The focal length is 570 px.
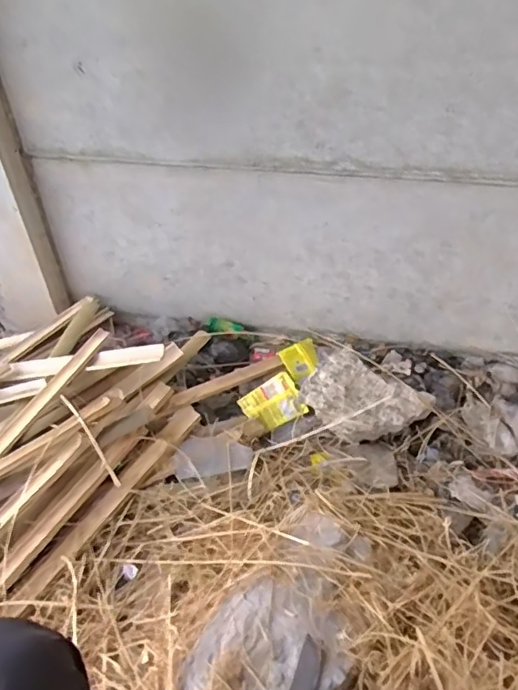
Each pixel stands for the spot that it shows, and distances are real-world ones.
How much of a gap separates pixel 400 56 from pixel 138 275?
0.678m

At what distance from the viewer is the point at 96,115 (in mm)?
1034

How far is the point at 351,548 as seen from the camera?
0.872 meters

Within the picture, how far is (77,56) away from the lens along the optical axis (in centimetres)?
95.7

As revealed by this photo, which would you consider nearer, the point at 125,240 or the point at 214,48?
the point at 214,48

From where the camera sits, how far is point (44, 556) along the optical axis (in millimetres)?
906

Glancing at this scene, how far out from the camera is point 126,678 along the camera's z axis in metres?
0.788

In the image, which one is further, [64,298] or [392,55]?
[64,298]

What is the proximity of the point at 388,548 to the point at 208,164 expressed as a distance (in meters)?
0.740

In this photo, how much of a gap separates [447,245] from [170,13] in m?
0.620

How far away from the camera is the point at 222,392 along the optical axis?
1.190m

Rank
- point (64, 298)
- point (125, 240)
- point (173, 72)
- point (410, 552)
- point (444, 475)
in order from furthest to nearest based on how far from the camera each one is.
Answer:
point (64, 298), point (125, 240), point (444, 475), point (173, 72), point (410, 552)

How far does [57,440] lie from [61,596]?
248 millimetres

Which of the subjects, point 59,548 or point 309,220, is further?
point 309,220

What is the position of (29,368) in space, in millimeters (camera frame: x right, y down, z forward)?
(-448, 45, 1104)

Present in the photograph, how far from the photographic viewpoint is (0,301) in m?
1.322

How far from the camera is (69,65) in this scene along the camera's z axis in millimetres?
964

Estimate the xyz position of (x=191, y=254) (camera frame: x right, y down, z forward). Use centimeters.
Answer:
(-14.5, -19.5, 121.6)

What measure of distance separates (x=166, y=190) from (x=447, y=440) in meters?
0.736

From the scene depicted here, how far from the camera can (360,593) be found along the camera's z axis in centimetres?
79.1

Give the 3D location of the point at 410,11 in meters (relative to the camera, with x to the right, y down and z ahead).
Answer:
(0.223, -0.492, 0.836)

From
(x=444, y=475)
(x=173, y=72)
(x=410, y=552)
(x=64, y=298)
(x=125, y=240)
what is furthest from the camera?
(x=64, y=298)

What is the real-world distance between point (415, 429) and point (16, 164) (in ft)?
3.085
